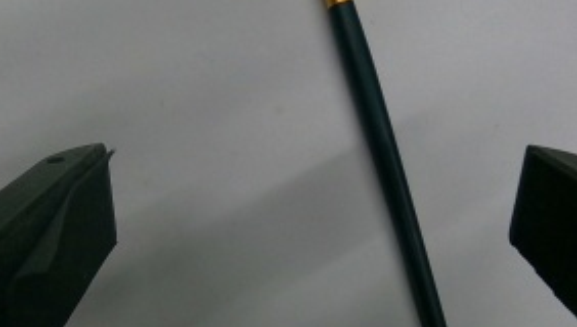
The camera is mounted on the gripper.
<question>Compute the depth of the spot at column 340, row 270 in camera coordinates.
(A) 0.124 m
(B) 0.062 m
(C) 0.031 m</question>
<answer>A</answer>
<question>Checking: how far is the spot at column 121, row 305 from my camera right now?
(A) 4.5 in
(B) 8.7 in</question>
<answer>A</answer>
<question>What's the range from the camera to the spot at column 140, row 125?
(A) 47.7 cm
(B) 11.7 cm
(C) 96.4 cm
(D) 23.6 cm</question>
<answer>B</answer>
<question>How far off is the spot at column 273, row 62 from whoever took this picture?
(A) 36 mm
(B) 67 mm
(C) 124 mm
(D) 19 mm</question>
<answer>C</answer>
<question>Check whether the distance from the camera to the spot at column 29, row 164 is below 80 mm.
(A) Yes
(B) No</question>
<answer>B</answer>
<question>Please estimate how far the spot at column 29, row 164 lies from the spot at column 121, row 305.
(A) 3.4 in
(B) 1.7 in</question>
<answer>B</answer>
